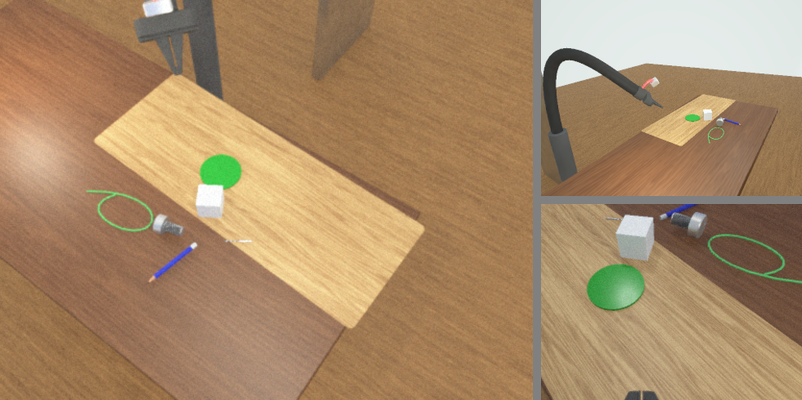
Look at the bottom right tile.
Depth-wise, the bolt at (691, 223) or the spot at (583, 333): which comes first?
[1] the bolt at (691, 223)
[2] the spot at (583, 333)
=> 2
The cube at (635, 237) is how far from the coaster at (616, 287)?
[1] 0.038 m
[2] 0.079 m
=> 2
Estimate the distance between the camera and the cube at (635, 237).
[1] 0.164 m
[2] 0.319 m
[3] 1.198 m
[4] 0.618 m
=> 2
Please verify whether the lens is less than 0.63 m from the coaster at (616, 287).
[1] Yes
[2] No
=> 1
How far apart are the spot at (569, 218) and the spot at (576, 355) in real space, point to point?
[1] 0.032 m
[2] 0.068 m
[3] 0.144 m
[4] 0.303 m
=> 4
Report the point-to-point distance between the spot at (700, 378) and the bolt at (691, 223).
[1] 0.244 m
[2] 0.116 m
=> 1
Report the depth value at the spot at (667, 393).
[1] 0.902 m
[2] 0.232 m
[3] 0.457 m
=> 2
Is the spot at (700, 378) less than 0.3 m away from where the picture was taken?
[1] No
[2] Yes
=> 2
